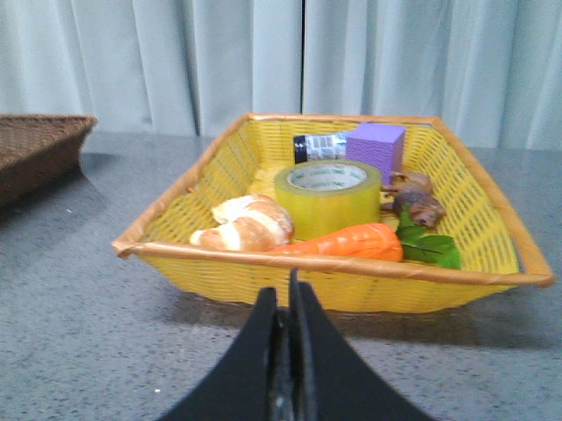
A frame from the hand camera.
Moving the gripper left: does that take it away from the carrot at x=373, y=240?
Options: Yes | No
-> Yes
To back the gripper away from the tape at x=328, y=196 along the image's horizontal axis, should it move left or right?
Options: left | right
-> left
